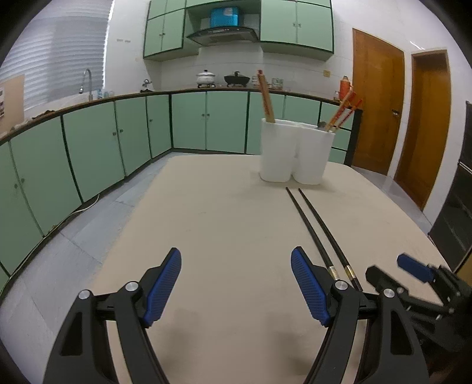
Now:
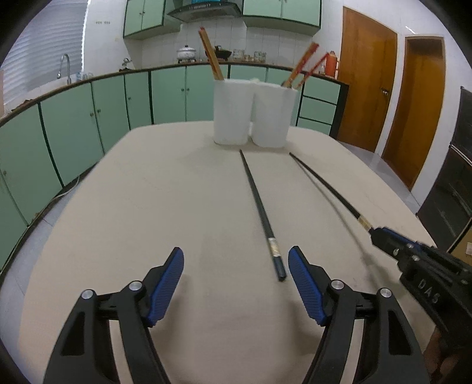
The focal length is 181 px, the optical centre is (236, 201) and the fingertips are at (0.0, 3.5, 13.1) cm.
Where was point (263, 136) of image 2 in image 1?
[304, 174]
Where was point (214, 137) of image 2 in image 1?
[261, 173]
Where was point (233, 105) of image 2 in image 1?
[282, 146]
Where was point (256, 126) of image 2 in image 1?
[298, 165]
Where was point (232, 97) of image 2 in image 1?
[280, 138]
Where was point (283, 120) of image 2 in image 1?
[321, 160]
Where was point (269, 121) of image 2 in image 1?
[310, 161]
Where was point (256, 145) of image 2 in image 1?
[297, 182]
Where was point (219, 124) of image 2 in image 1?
[266, 162]
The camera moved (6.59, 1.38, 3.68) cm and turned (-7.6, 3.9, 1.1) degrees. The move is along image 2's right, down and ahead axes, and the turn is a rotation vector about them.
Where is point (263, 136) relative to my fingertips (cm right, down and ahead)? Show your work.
Match in image 1: (304, 174)
Lens distortion: too large to triangulate
Depth by eye ≈ 31.9 cm
Right of the camera ≈ 5.1 cm
Down from the camera ≈ -12.1 cm
From the fingertips = (right, down, depth) - fingertips = (5.1, -12.1, 31.9) - (0.0, 3.5, 13.1) = (5.1, -15.6, 18.8) cm
Between the fingers? no
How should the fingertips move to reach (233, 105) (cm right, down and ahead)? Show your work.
Match in image 1: (282, 146)
Lens distortion: too large to triangulate
Depth by eye ≈ 27.1 cm
Right of the camera ≈ -0.4 cm
Down from the camera ≈ -15.9 cm
From the fingertips = (right, down, depth) - fingertips = (-0.4, -15.9, 27.1) - (0.0, 3.5, 13.1) = (-0.4, -19.4, 14.0) cm
Between the fingers? no
